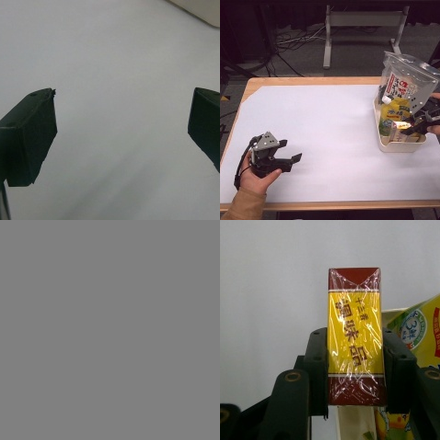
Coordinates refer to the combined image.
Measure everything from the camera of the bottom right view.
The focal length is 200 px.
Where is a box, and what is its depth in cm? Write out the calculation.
Pixel: (355, 336)
Opposite edges: (353, 268), (357, 405)
Apparent size = sqrt((357 - 353)^2 + (405 - 268)^2) = 137 px
True size: about 6.2 cm
Distance from the camera = focal length * true size / apparent size = 200 * 6.2 / 137 = 9.1 cm
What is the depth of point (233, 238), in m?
0.277
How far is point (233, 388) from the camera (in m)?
0.250
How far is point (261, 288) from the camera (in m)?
0.271
